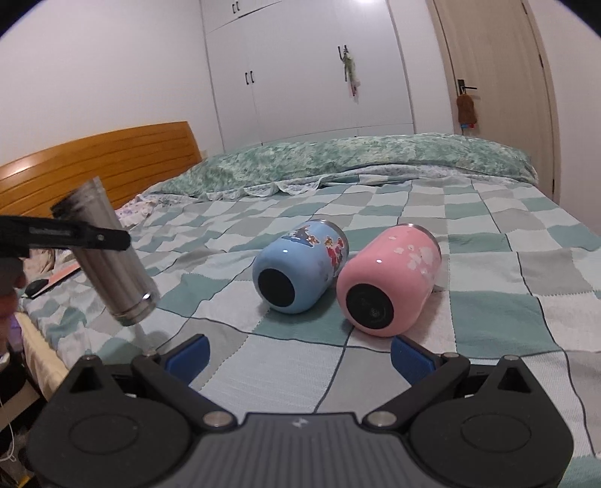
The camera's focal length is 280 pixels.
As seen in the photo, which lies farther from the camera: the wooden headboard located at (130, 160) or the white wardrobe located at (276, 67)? The white wardrobe.
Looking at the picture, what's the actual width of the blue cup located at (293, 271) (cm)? 7 cm.
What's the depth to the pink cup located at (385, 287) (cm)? 21 cm.
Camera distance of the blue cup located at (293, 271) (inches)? 11 in.
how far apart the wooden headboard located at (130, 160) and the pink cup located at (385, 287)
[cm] 186 cm.
